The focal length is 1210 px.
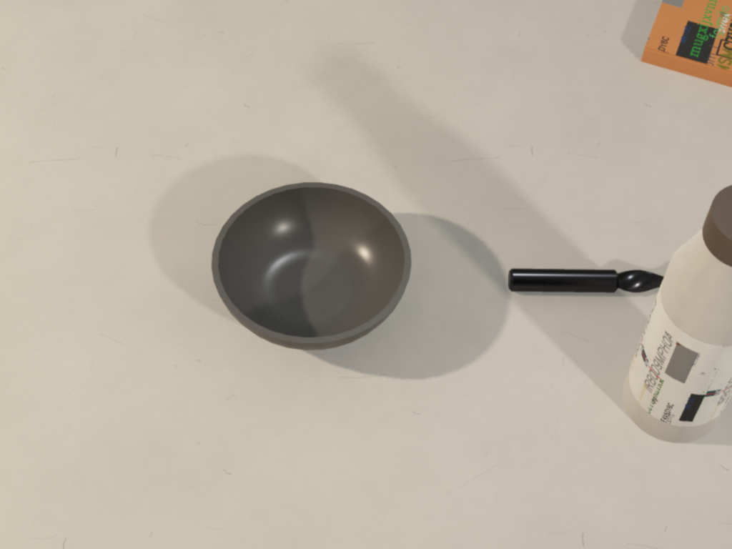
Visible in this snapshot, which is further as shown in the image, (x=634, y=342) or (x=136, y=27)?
(x=136, y=27)

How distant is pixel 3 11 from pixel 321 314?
0.895 feet

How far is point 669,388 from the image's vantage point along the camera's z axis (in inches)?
19.46

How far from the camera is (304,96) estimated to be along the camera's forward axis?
0.641 metres

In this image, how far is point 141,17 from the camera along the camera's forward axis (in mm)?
674

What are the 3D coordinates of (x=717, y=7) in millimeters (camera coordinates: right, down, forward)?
(195, -148, 672)

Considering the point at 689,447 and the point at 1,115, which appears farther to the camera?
the point at 1,115

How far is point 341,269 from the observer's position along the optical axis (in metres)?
0.571

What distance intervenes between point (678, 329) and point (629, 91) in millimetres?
218

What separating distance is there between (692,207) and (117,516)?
313 mm

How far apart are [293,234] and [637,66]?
221 millimetres

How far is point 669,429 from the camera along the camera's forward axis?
1.696 feet

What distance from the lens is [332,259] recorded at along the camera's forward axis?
574 millimetres

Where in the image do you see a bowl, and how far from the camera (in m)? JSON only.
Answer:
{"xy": [311, 265], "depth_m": 0.572}

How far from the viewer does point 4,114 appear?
630 mm

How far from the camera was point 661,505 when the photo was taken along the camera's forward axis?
1.666 feet

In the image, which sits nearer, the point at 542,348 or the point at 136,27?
the point at 542,348

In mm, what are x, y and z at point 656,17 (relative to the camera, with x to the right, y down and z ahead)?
(160, -142, 667)
